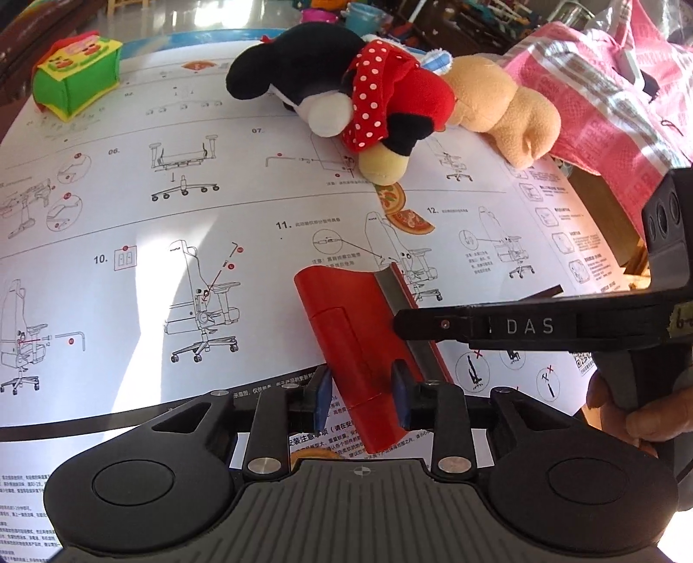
1. camera to the instruction sheet seen at (x=173, y=216) distance pls
(Unit: centimeters) Digits only.
19.5
2. Tell me the distance from the camera to the tan plush. (Unit: centimeters) Digits only.
32.7
